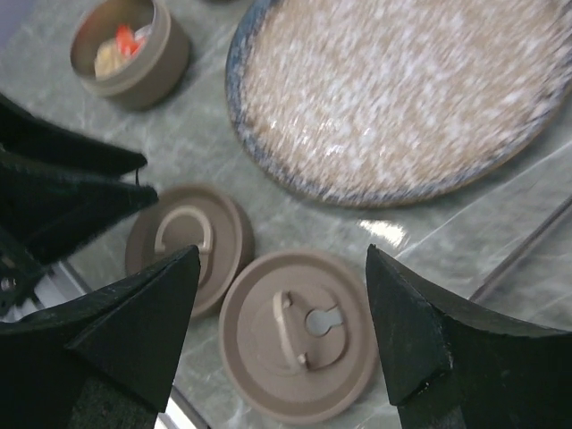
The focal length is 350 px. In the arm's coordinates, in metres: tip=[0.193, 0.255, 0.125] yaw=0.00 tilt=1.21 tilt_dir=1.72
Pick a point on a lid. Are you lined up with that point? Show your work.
Lid: at (313, 313)
Where the gripper would land if it went straight down: (339, 282)
Offset right in the picture: about -0.018 m
Offset up in the picture: about -0.020 m
Picture right, in the arm's axes = (cos(yaw), sin(yaw)) = (cos(0.00), sin(0.00)) = (1.000, 0.000)
Picture up, in the arm's axes = (-sin(yaw), cos(yaw)) = (0.000, 1.000)
Move = offset right * picture right + offset up * picture up = -0.018 * (1.000, 0.000) + (-0.020) * (0.000, 1.000) = (-0.018, -0.020) m
New position = tip + move = (0.193, 0.255) + (-0.018, -0.020) = (0.175, 0.235) m
Length of the move = sqrt((-0.018)^2 + (-0.020)^2) = 0.027 m
Lined up (within 0.02 m)? 0.027 >= 0.02, so no
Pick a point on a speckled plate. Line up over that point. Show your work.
Speckled plate: at (549, 100)
Where the gripper would land if it went straight down: (339, 282)
Offset right in the picture: about 0.142 m
Offset up in the picture: about 0.109 m
Picture right, in the arm's axes = (cos(yaw), sin(yaw)) = (cos(0.00), sin(0.00)) = (1.000, 0.000)
Picture up, in the arm's axes = (-sin(yaw), cos(yaw)) = (0.000, 1.000)
Move = offset right * picture right + offset up * picture up = 0.142 * (1.000, 0.000) + 0.109 * (0.000, 1.000) = (0.142, 0.109) m
New position = tip + move = (0.193, 0.255) + (0.142, 0.109) = (0.335, 0.364) m
Length of the move = sqrt(0.142^2 + 0.109^2) = 0.179 m
Lined up already (within 0.02 m)? 0.179 >= 0.02, so no
